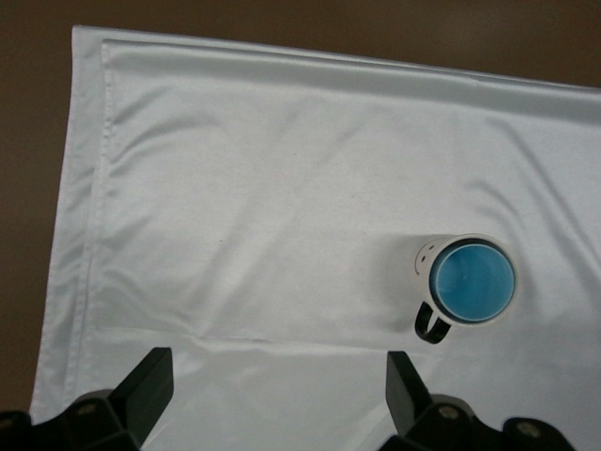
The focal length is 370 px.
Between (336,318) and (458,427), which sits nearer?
(458,427)

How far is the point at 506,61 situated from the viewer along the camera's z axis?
17.09 inches

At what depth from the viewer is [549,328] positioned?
0.438m

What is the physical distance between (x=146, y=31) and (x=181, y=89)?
8.7cm

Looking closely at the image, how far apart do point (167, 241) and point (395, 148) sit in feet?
0.998

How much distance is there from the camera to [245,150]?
44.8 centimetres

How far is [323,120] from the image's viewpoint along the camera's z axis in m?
0.444

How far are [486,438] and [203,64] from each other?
46.7 cm

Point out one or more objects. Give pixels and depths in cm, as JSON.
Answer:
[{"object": "mug", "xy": [424, 263], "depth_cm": 37.2}, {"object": "cloth", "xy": [235, 188], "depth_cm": 45.0}]

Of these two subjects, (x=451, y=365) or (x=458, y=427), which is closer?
(x=458, y=427)

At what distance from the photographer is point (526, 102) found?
1.412 feet

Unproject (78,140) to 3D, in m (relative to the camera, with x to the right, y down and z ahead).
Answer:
(-0.285, -0.113, 0.458)

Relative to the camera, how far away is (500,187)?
43.7 cm

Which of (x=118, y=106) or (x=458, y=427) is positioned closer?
(x=458, y=427)

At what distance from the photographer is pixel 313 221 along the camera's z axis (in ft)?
1.466

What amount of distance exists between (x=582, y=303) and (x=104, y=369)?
0.598m

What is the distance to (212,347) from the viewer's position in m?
0.455

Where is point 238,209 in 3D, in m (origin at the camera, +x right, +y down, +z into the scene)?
(-0.081, -0.024, 0.450)
